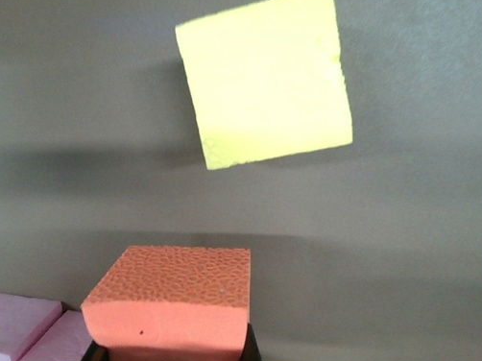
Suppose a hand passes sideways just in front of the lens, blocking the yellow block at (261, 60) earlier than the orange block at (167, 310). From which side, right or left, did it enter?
right
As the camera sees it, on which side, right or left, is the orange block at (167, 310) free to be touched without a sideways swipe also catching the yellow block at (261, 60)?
left
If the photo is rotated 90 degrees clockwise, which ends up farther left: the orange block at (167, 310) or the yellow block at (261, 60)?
the orange block
